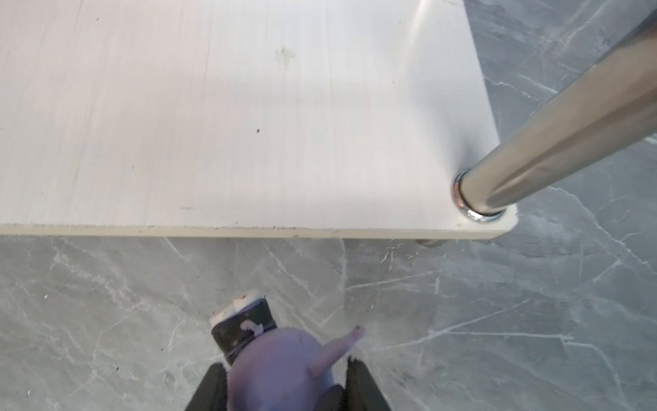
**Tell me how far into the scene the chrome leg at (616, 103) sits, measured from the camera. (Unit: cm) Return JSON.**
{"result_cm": 11.5}

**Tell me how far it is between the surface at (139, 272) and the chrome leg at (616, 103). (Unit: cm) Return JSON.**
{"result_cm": 25.1}

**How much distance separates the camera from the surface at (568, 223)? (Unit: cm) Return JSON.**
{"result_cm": 27.9}

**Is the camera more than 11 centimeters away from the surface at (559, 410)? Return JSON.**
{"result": true}

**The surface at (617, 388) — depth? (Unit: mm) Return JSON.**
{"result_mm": 243}

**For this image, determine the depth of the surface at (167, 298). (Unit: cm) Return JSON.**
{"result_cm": 20.8}

